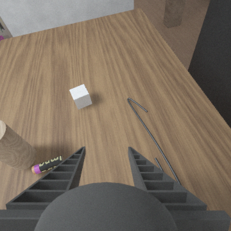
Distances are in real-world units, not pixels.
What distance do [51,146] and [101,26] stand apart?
428 millimetres

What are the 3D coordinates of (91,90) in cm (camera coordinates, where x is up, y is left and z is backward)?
(5.5, 5.6, -36.8)

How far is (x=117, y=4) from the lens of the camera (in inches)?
26.65

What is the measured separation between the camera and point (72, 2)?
634 millimetres

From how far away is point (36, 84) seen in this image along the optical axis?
39.9 centimetres

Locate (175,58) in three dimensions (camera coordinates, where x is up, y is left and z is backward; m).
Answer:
(0.136, -0.142, -0.404)

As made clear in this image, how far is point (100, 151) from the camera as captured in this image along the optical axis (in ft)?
0.922

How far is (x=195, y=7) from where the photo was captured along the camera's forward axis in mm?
2078

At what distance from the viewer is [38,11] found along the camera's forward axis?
633 millimetres

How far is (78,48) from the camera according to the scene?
1.558ft

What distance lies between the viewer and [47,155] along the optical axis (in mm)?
285

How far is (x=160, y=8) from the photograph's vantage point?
2.162 m

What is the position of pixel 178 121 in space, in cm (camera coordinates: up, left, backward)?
(-1.1, -11.2, -30.1)
